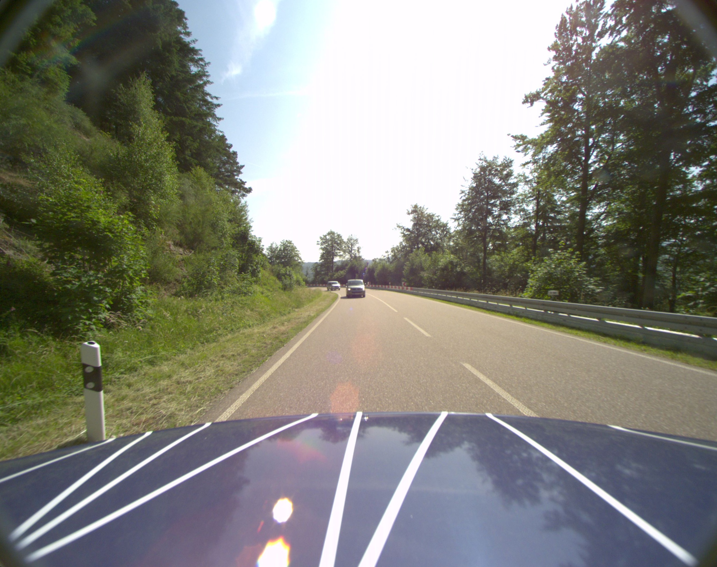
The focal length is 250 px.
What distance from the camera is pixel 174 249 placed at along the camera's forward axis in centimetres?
1143

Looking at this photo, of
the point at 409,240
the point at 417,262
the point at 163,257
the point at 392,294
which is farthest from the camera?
the point at 409,240

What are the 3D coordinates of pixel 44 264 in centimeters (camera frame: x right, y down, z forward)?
(-811, -57, 647)

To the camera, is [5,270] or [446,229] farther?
[446,229]

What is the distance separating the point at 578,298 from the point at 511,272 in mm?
31961

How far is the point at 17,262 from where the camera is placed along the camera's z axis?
233 inches

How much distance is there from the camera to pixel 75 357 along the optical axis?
15.7 feet

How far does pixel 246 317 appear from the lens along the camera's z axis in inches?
366

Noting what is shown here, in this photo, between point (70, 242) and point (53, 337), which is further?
point (70, 242)

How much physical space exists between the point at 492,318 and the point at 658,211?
55.4 ft

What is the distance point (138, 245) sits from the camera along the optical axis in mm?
6574

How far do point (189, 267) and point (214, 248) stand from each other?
8.49 feet

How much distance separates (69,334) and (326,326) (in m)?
6.64

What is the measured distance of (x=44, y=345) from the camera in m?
4.69

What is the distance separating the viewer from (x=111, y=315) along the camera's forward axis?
20.4ft

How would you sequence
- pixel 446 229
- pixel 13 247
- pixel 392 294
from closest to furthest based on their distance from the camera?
pixel 13 247, pixel 392 294, pixel 446 229

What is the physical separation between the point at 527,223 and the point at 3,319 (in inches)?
1739

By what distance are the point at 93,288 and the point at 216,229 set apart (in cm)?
1013

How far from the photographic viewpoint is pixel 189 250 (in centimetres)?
1268

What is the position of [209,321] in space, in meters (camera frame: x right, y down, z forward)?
(-5.15, 1.19, 8.61)

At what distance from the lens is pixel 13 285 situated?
17.9ft

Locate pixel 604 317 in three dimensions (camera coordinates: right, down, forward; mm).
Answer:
(6373, 827, 6568)

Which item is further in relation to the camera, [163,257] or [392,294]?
[392,294]
